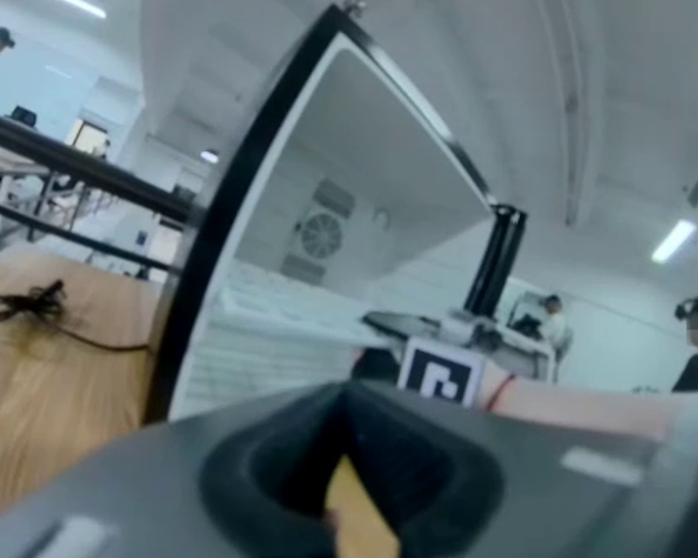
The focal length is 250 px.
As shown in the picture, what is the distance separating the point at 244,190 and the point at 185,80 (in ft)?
15.270

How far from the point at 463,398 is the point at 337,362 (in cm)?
41.8

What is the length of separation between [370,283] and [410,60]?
307.1 cm

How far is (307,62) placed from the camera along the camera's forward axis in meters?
0.153

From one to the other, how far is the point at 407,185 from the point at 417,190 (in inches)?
0.74

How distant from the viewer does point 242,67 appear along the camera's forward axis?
2742mm

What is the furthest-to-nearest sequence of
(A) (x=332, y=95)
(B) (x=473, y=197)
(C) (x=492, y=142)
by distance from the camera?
(C) (x=492, y=142) > (B) (x=473, y=197) > (A) (x=332, y=95)

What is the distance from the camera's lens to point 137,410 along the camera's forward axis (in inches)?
9.40

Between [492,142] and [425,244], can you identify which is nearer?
[425,244]

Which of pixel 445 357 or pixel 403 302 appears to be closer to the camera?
pixel 445 357

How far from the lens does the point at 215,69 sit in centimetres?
272.5

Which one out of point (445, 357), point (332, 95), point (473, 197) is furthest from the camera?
point (473, 197)

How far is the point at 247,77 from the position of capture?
2.901m

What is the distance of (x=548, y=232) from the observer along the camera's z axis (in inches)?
152.56

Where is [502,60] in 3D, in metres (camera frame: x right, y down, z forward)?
(1.573, -2.153, 1.773)

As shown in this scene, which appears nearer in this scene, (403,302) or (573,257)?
(403,302)

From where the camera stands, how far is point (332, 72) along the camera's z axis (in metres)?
0.198

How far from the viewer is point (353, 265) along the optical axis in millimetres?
498

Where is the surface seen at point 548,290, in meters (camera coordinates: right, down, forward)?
(3.439, 0.252, 3.716)

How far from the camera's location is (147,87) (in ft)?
7.806

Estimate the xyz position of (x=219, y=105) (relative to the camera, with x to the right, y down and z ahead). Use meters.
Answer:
(-2.239, -2.972, 3.443)

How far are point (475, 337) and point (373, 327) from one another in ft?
0.384

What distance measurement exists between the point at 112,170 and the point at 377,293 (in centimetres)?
72.7
